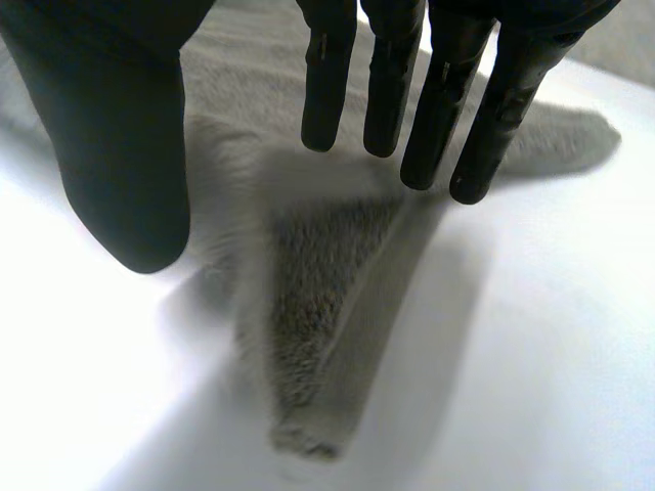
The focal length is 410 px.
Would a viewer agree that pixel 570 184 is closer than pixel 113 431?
No

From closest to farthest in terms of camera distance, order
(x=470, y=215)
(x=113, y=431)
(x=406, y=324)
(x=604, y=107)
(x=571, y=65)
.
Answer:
(x=113, y=431), (x=406, y=324), (x=470, y=215), (x=604, y=107), (x=571, y=65)

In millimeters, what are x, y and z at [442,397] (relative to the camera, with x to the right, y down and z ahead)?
(40, 52, 134)

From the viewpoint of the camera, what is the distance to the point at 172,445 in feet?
0.366

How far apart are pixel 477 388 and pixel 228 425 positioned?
3.29 inches

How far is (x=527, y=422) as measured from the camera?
134 millimetres

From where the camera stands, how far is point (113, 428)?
4.42 inches

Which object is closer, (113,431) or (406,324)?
(113,431)

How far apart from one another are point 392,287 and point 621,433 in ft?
0.304

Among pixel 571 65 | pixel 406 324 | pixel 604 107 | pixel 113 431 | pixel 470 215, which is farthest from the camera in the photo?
pixel 571 65

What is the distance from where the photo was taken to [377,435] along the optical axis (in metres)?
0.122

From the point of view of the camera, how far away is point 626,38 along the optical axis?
515 mm

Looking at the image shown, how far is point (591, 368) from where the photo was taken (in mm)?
156

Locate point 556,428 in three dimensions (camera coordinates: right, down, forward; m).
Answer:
(0.079, 0.063, 0.135)

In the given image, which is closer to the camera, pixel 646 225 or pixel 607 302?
pixel 607 302

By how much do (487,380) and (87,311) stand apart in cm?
13.7

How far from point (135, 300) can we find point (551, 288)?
0.573ft

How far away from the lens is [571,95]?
0.435m

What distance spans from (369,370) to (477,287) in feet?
0.219

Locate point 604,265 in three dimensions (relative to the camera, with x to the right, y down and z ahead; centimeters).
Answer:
(14.5, 1.2, 20.6)

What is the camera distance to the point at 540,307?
174 mm

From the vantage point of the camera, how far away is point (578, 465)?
0.128 meters

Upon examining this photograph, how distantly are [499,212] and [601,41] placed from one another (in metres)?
0.487
